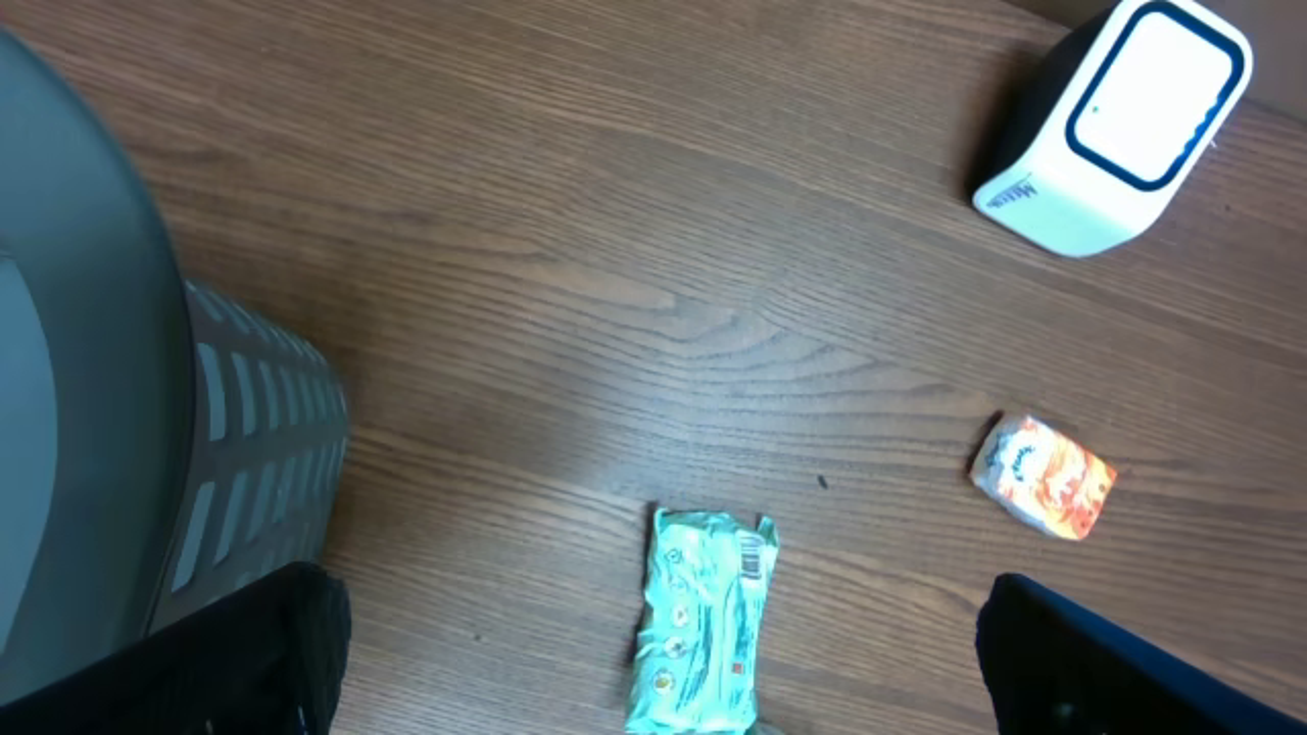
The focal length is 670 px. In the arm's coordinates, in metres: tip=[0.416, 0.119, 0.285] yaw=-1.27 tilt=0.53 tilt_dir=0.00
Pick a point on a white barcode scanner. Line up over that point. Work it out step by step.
White barcode scanner: pixel (1136, 90)
Going straight down, the gripper lands at: (569, 451)
Offset right in the image ≈ 0.299 m
Offset up in the image ≈ 0.199 m
Image right, in the arm's axes = (cos(yaw), sin(yaw)) = (cos(-1.27), sin(-1.27)) = (0.296, -0.955)
Image up, in the arm's axes = (-sin(yaw), cos(yaw)) = (0.955, 0.296)
Move = offset right · image right + offset up · image up = 0.299 · (0.296, -0.955) + 0.199 · (0.955, 0.296) = (0.279, -0.227) m
Goal = tip + move = (0.416, 0.119) + (0.279, -0.227) = (0.695, -0.108) m
Length of the move = √(0.279² + (-0.227)²) = 0.360 m
Already lined up (within 0.02 m)? 0.360 ≥ 0.02, so no
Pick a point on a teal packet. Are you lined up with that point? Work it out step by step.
Teal packet: pixel (709, 554)
Going straight down, the gripper lands at: (569, 451)
Offset right in the image ≈ 0.077 m
Offset up in the image ≈ -0.056 m
Image right, in the arm's axes = (cos(yaw), sin(yaw)) = (cos(-1.27), sin(-1.27)) = (0.296, -0.955)
Image up, in the arm's axes = (-sin(yaw), cos(yaw)) = (0.955, 0.296)
Move = offset right · image right + offset up · image up = 0.077 · (0.296, -0.955) + (-0.056) · (0.955, 0.296) = (-0.031, -0.090) m
Goal = tip + move = (0.416, 0.119) + (-0.031, -0.090) = (0.385, 0.029) m
Length of the move = √((-0.031)² + (-0.090)²) = 0.095 m
Lined up (within 0.02 m)? 0.095 ≥ 0.02, so no
